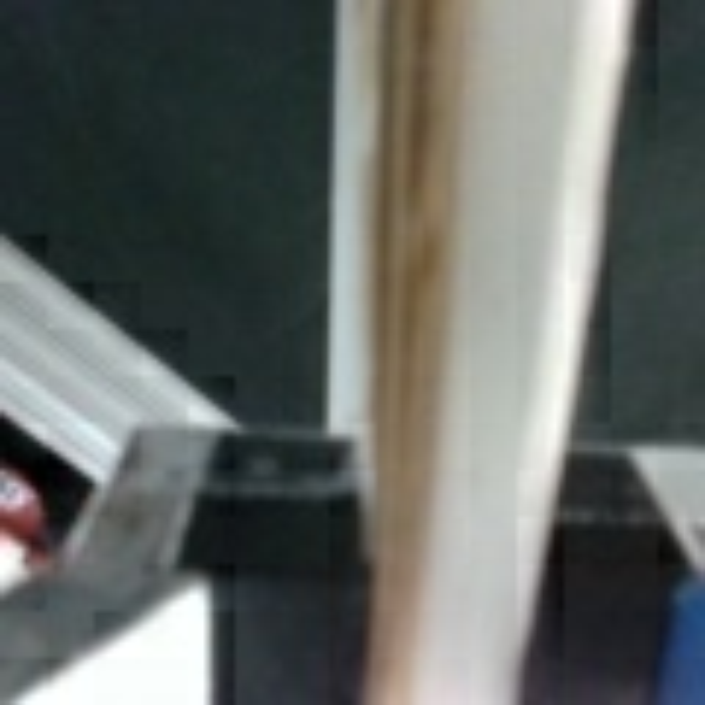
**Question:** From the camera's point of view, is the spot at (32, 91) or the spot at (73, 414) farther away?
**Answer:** The spot at (32, 91).

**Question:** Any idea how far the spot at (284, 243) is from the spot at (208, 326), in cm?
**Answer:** 9.0 centimetres.

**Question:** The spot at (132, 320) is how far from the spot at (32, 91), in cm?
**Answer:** 15.3 centimetres.

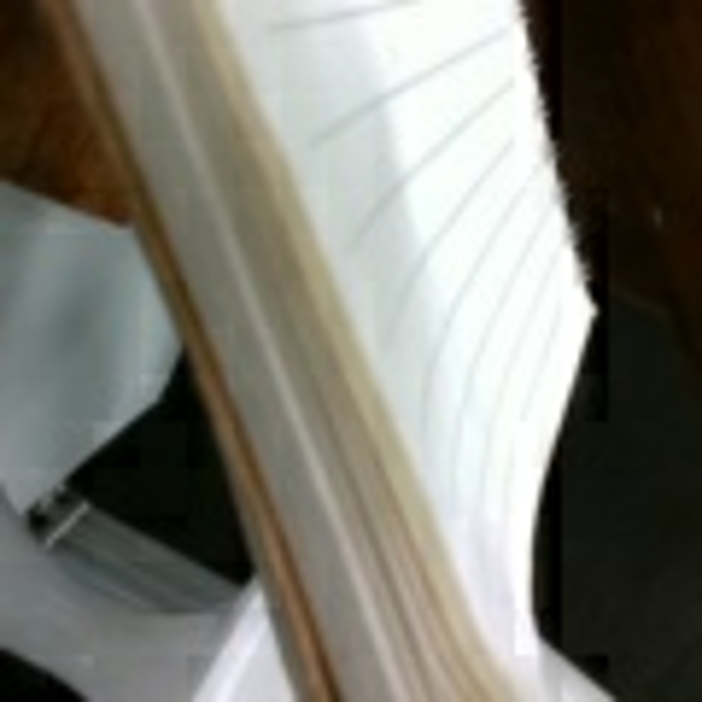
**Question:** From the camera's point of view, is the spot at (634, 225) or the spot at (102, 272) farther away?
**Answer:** The spot at (102, 272).

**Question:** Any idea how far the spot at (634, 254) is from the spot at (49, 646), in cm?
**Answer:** 26.3 centimetres.

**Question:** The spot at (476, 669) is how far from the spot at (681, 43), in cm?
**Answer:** 24.2 centimetres.

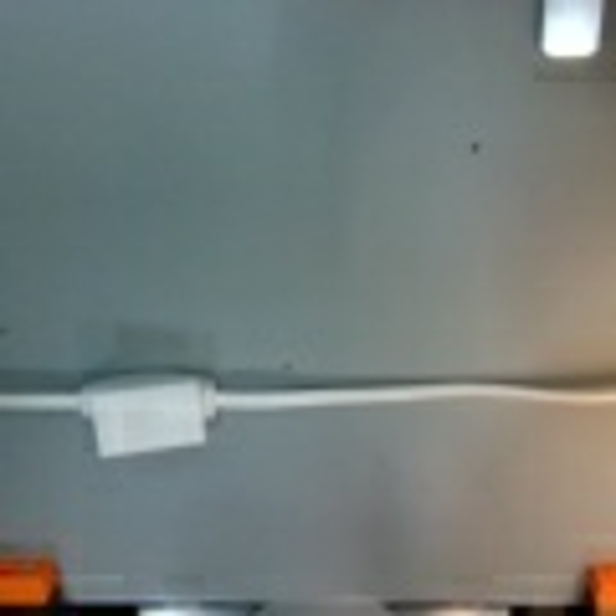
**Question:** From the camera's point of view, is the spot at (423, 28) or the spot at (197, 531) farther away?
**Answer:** The spot at (197, 531).

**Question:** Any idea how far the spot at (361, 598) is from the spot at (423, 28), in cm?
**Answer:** 26.8 centimetres.

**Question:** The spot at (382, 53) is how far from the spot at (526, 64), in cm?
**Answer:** 5.5 centimetres.

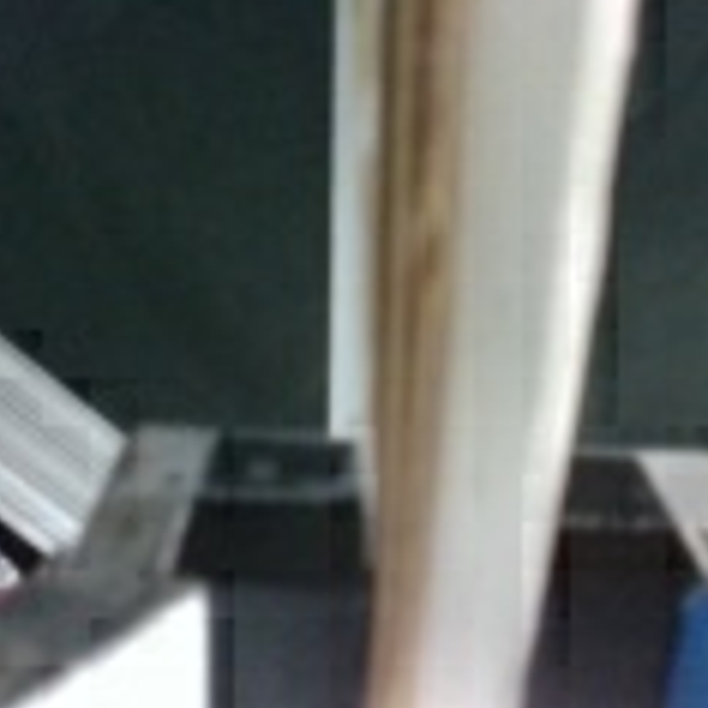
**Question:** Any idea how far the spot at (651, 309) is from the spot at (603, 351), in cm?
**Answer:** 3.5 centimetres.

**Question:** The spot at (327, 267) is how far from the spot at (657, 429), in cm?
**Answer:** 20.8 centimetres.

